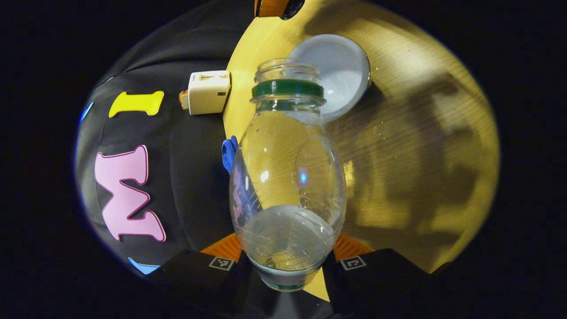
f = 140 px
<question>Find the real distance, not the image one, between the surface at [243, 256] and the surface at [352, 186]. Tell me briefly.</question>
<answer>That's roughly 11.9 cm.</answer>
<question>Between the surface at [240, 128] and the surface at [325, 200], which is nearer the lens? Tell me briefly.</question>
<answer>the surface at [325, 200]</answer>
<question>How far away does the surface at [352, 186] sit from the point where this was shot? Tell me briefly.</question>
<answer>The depth is 12.6 cm.</answer>
